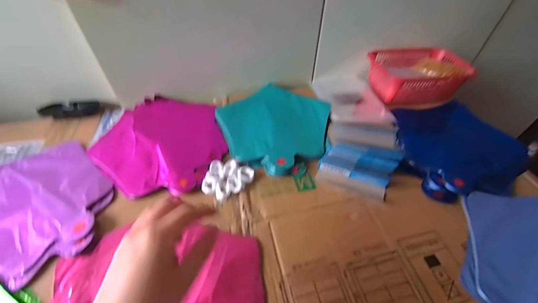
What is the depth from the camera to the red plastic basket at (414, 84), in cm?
60.5
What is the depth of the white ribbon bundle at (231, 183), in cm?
42.8
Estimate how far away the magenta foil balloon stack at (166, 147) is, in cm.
49.6
